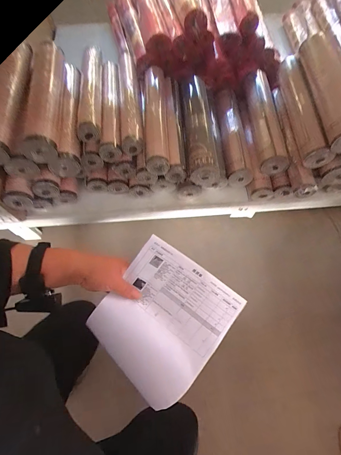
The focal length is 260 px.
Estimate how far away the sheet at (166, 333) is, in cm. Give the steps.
Edges: (208, 271), (127, 379)
True span ~ 24.2 cm
Apparent span = sqrt((208 - 127)**2 + (379 - 271)**2) = 135 px
Depth = focal length * true span / apparent span = 260 * 24.2 / 135 = 46.6 cm
